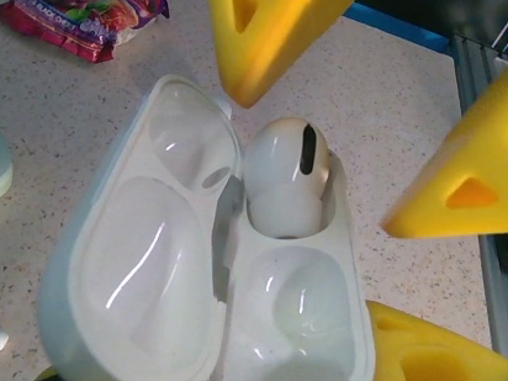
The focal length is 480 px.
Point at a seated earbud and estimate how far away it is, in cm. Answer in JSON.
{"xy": [285, 159], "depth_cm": 7.9}
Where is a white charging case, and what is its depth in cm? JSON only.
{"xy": [168, 300], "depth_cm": 5.9}
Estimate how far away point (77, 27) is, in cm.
42.3
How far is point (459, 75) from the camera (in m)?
0.634
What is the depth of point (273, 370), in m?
0.061
